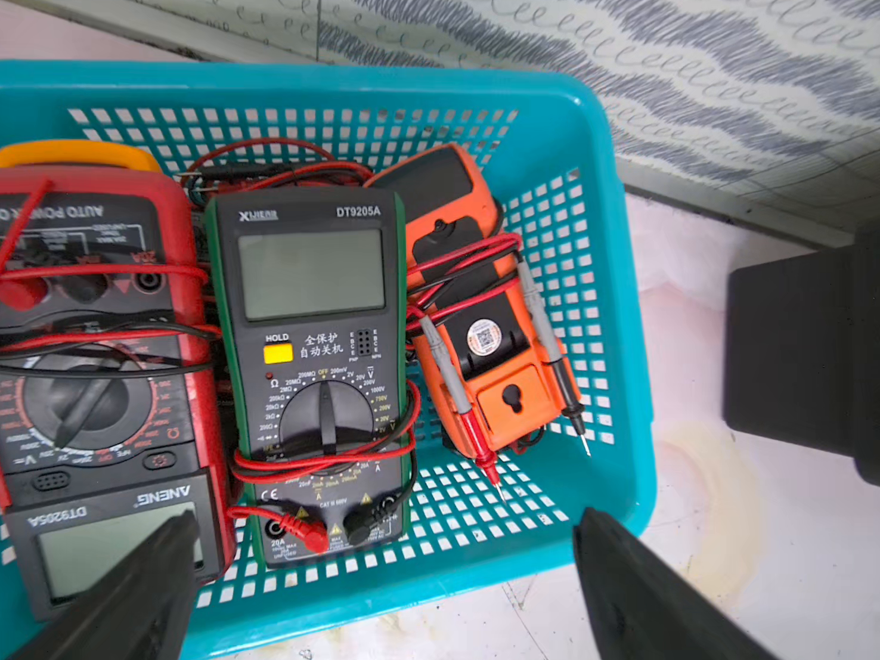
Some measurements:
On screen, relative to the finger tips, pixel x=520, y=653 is lower.
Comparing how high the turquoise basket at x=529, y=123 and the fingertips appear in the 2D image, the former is higher.
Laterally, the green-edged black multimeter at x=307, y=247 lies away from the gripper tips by 3.6 cm left.
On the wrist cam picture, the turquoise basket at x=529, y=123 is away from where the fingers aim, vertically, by 7.3 cm up.
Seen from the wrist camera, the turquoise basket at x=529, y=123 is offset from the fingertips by 9.1 cm right.
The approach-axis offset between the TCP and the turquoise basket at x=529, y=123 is 22.0 cm.
